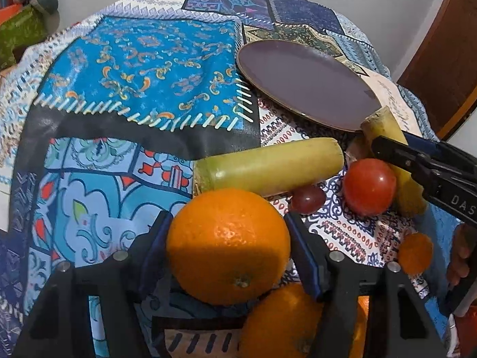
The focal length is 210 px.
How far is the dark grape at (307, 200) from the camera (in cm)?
14.9
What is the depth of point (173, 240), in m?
0.09
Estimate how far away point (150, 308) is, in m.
0.09
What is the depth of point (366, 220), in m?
0.14
